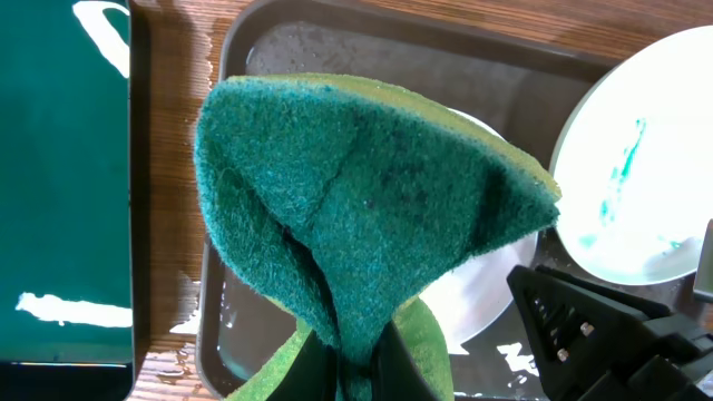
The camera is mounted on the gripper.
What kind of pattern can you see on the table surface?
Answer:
Brown wood grain
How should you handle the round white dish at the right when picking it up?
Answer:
Grip it gently but firmly by the rim, as it may be wet and slippery.
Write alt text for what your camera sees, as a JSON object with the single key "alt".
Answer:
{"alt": "A robot gripper pinches a fuzzy teal and yellow-green cleaning pad above a grey-brown tray and white dishes on a wooden table."}
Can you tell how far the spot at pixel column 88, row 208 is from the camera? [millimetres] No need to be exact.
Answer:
Around 244 millimetres.
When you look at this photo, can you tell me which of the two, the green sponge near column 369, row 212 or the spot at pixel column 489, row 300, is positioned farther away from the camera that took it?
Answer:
The spot at pixel column 489, row 300.
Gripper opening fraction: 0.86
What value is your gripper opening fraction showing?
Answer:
My gripper opening fraction reads 0.86.
